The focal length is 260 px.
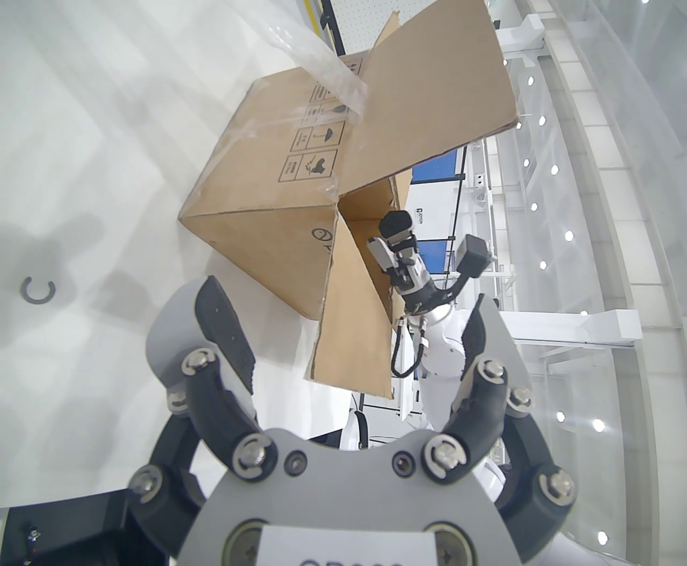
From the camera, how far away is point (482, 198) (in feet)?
21.651

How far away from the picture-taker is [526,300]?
6.068 meters

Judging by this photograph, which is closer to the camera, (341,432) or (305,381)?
(305,381)

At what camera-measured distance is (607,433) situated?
4328 mm

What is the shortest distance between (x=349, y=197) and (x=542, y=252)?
719.1 cm

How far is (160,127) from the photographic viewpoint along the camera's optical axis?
21.7cm

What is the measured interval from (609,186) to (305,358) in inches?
273.05

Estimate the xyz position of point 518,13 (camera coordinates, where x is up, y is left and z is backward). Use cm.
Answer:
(600.5, -372.3, -504.9)

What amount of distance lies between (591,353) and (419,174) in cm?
541.4

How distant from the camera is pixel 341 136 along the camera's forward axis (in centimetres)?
21.7

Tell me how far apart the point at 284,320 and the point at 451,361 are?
27.1 centimetres

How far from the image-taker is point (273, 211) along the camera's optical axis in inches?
8.04

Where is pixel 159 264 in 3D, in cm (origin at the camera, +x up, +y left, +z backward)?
(1.7, 17.0, -22.2)

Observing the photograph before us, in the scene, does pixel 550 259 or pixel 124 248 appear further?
pixel 550 259

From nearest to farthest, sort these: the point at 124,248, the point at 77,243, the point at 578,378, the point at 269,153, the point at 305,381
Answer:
the point at 77,243
the point at 124,248
the point at 269,153
the point at 305,381
the point at 578,378

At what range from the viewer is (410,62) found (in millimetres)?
205

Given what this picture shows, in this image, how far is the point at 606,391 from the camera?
4.518m

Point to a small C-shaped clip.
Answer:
(37, 290)
